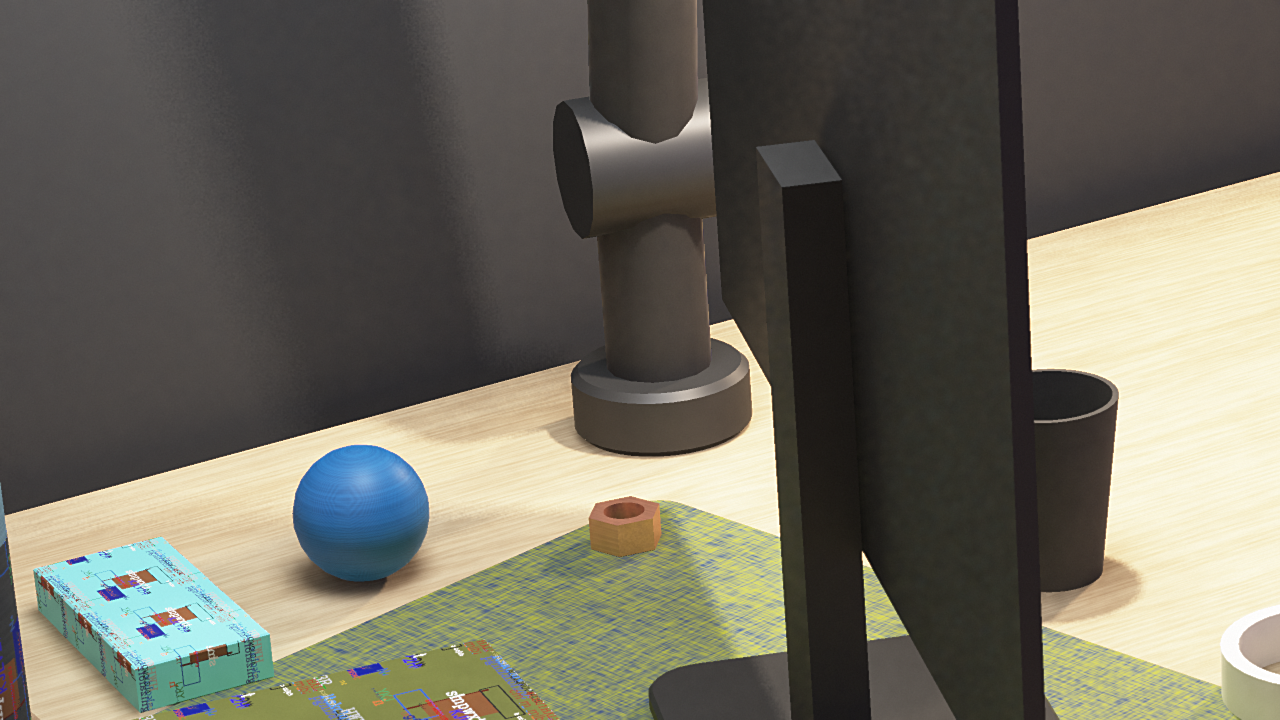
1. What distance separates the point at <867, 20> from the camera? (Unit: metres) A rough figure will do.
1.7m.
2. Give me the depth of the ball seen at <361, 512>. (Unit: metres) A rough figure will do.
2.1m.
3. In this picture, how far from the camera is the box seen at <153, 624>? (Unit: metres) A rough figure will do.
2.0m.
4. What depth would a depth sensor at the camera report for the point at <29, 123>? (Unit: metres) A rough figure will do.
2.2m.
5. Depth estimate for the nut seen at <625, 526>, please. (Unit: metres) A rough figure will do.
2.1m.
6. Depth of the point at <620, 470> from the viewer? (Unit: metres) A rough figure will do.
2.2m.
